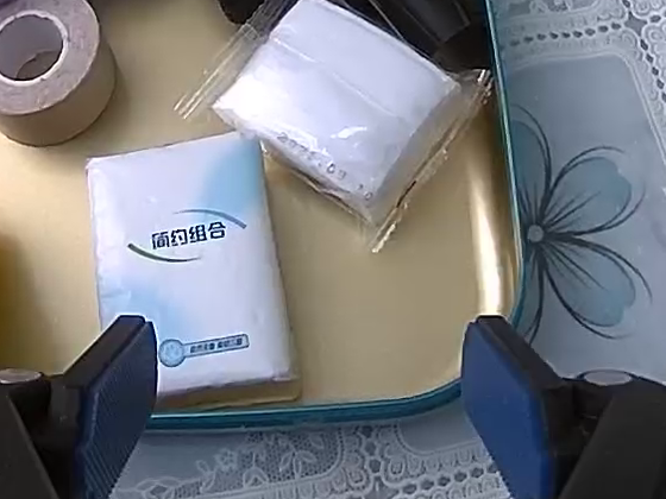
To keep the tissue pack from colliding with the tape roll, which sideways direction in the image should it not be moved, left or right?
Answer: Left
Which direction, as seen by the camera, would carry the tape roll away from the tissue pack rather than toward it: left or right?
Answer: Left
